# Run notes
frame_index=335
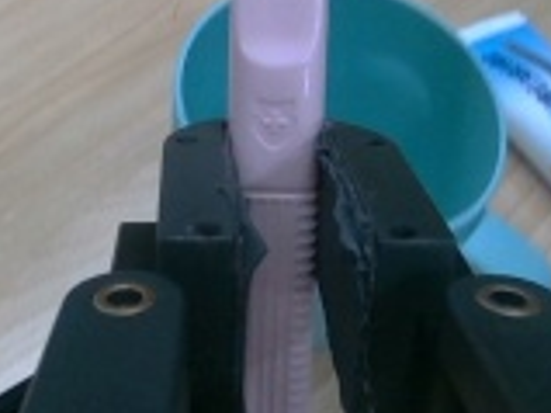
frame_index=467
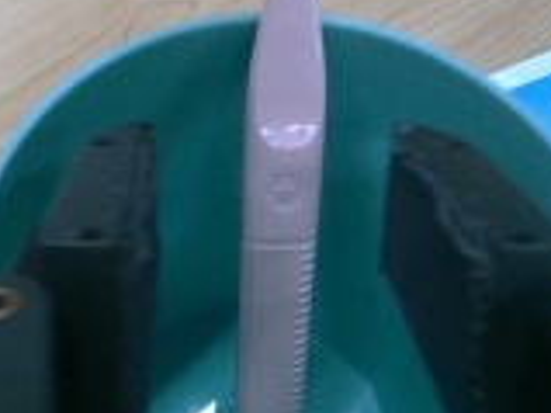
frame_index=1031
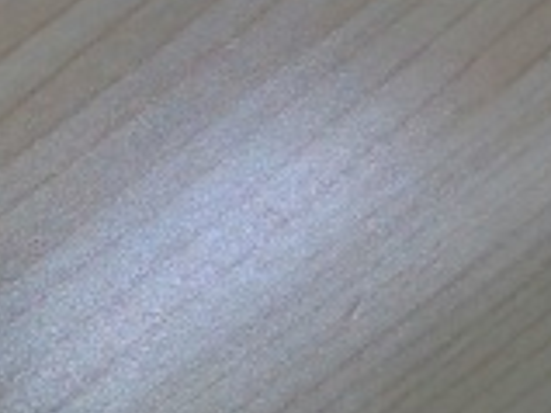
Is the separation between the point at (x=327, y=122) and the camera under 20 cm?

Yes

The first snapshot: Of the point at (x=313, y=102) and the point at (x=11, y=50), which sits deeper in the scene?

The point at (x=11, y=50)

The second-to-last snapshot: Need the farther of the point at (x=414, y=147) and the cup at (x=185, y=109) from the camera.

The cup at (x=185, y=109)

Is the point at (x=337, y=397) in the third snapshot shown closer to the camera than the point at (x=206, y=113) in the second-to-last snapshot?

Yes

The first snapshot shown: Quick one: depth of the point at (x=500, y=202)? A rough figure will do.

31 cm

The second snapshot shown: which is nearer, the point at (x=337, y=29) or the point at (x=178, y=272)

The point at (x=337, y=29)

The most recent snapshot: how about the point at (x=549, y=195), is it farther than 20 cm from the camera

No

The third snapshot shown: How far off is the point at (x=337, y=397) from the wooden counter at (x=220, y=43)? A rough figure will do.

5 cm

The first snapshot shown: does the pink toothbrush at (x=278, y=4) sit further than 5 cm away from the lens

Yes

